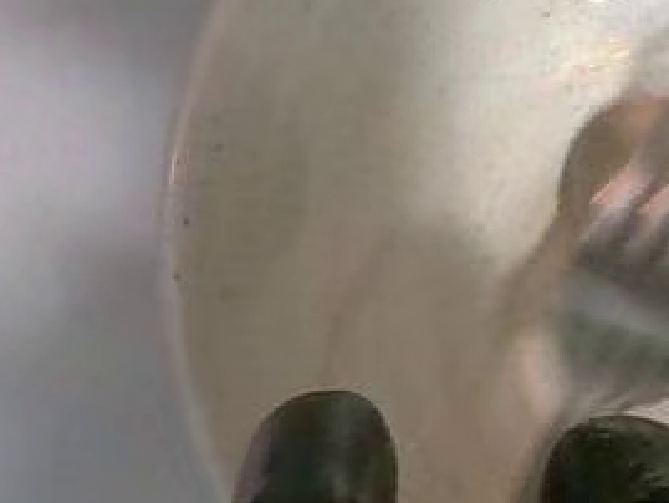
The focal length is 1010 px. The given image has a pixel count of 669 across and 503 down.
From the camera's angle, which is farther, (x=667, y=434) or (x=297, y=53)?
(x=297, y=53)

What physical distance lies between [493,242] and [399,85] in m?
0.03

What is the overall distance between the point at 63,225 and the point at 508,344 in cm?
8.2

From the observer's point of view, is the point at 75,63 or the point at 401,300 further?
the point at 75,63

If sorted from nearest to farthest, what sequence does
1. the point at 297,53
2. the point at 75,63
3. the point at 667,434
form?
the point at 667,434
the point at 297,53
the point at 75,63

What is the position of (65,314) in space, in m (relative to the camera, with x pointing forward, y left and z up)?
(0.177, 0.046, -0.011)

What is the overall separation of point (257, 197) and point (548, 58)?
0.06 metres

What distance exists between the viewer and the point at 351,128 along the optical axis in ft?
0.48

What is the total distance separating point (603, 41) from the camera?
0.16 metres

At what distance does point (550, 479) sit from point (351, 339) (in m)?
0.06

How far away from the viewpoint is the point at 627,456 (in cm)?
8.5

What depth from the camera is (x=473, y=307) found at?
15.4 centimetres

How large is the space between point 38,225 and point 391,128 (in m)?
0.07

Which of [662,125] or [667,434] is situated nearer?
[667,434]

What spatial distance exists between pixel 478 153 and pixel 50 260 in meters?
0.08

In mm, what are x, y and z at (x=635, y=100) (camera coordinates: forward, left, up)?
(162, -48, 24)

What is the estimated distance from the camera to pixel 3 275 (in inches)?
7.15

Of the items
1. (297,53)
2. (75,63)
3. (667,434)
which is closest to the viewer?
(667,434)

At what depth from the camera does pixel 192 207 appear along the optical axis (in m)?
0.12

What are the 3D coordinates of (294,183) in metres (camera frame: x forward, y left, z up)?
(0.140, 0.005, 0.009)

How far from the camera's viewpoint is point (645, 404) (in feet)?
0.48

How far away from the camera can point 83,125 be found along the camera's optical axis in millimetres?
188

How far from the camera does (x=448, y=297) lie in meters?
0.15
